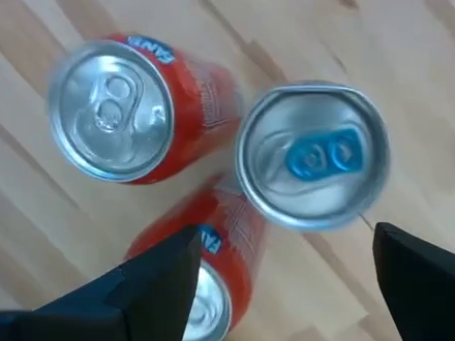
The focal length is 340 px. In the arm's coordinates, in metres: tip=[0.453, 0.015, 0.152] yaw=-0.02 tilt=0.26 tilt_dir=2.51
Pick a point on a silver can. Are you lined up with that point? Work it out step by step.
Silver can: at (313, 154)
Spot straight below the gripper: (298, 229)
Error right in the image ≈ 0.005 m
Error up in the image ≈ 0.027 m
Image right, in the arm's axes = (cos(yaw), sin(yaw)) = (cos(-0.02), sin(-0.02)) = (1.000, -0.020)
Image up, in the arm's axes = (-sin(yaw), cos(yaw)) = (0.020, 1.000)
Move = error right × image right + error up × image up = 0.005 × (1.000, -0.020) + 0.027 × (0.020, 1.000) = (0.006, 0.027) m
Goal = tip + move = (0.453, 0.015) + (0.006, 0.027) = (0.459, 0.042) m
Distance to move = √(0.006² + 0.027²) = 0.028 m
Lined up (within 0.02 m)? 0.028 ≥ 0.02, so no
